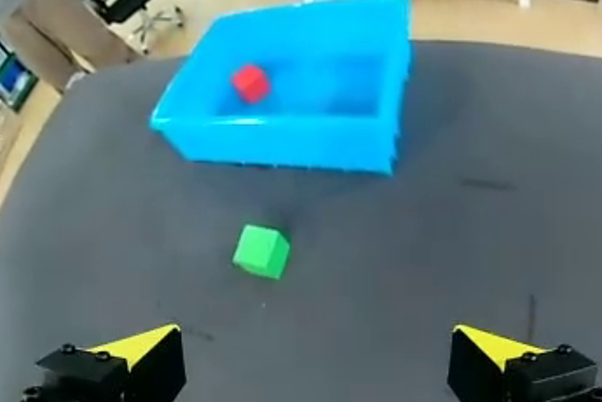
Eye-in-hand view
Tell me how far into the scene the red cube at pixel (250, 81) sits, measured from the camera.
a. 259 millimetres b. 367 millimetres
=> b
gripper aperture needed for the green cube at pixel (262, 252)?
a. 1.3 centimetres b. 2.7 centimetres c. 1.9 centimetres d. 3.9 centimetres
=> d
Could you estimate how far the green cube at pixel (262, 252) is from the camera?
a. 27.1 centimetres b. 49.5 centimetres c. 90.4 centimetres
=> a
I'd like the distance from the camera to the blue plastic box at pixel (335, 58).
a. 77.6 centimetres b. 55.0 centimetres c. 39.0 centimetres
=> c
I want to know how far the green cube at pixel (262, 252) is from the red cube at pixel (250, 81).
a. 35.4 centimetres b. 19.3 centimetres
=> b
